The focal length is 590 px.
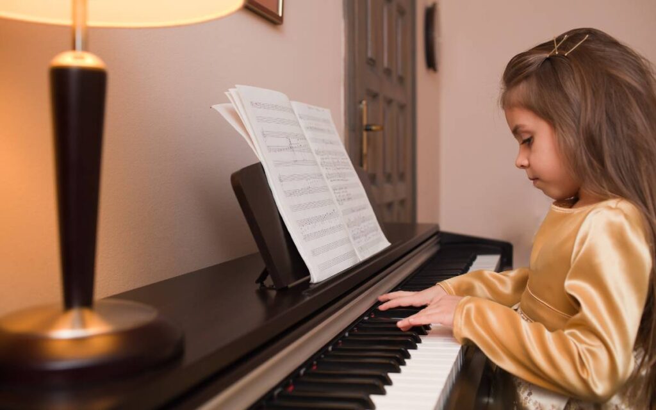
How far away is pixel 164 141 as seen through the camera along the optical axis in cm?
143

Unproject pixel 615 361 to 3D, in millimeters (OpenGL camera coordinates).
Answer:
(520, -283, -1058)

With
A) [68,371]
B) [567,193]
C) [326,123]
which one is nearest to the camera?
[68,371]

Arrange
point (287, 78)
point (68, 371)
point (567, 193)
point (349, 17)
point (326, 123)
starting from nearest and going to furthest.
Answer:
point (68, 371) → point (567, 193) → point (326, 123) → point (287, 78) → point (349, 17)

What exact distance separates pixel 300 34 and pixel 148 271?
1228 millimetres

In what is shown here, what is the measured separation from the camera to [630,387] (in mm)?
1253

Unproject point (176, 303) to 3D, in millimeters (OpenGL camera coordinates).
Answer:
(-278, -181, -1074)

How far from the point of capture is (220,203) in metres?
1.64

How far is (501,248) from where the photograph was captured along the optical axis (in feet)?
8.62

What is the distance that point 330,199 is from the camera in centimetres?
141

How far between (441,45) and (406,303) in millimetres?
4025

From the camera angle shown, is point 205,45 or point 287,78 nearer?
point 205,45

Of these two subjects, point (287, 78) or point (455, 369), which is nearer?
point (455, 369)

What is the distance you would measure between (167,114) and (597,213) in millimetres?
1006

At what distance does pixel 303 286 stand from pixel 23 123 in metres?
0.61

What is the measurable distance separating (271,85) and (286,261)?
3.11 feet

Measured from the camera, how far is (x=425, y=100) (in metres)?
4.45

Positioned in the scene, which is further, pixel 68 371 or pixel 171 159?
pixel 171 159

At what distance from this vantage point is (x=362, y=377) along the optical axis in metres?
0.97

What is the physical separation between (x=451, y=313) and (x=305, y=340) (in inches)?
13.5

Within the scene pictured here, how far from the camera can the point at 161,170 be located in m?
1.42

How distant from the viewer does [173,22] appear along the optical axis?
864 millimetres

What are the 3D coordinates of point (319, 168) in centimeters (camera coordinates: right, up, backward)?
(-2, 9, -143)
